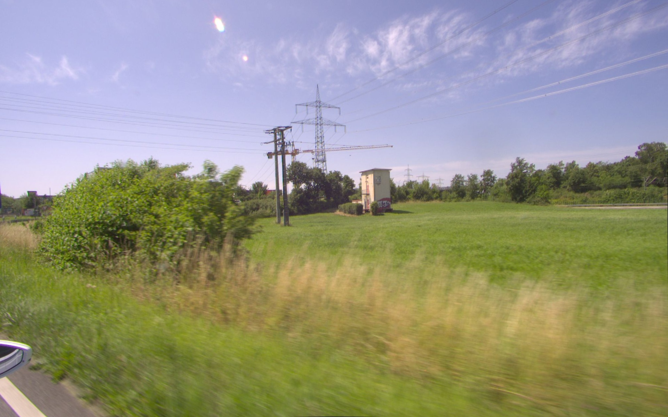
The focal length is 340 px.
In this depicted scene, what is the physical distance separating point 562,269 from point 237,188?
13016 mm

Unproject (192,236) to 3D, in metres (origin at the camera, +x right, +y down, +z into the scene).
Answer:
(-2.97, 0.43, 7.13)

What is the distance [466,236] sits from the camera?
89.6ft

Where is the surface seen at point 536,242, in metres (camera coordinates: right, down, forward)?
(13.07, 1.73, 22.06)

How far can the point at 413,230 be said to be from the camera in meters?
32.4

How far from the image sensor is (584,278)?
11.5 m

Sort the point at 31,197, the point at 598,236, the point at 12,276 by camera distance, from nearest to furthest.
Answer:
the point at 12,276 → the point at 598,236 → the point at 31,197

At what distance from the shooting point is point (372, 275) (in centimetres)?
1369

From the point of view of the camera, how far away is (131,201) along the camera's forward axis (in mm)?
8895

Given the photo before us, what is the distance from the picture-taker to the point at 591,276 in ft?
40.5

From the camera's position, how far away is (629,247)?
1838 centimetres

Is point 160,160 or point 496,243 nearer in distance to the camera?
point 160,160

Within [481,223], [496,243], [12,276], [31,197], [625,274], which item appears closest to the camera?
[12,276]

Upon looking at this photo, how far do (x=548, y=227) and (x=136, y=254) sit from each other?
32.0 m

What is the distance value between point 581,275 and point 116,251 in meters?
14.8

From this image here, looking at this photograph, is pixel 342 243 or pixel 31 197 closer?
pixel 342 243

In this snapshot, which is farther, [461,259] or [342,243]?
[342,243]

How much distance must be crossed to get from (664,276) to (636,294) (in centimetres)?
367

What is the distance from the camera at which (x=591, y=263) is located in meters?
14.3

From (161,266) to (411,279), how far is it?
28.6 feet

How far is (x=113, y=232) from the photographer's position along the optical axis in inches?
339

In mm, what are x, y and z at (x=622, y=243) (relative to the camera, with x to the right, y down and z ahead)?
(17121, 1652, 20310)

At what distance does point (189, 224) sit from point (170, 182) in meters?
3.29
